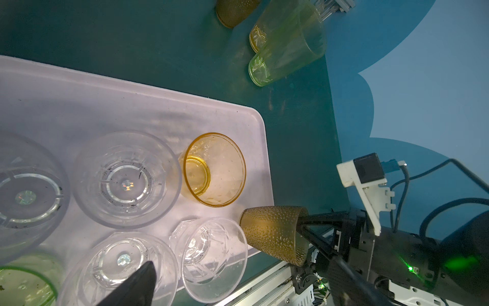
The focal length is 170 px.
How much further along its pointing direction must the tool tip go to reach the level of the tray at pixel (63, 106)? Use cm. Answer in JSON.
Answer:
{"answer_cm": 14.1}
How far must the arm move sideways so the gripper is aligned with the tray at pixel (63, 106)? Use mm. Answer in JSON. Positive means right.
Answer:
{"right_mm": -195}
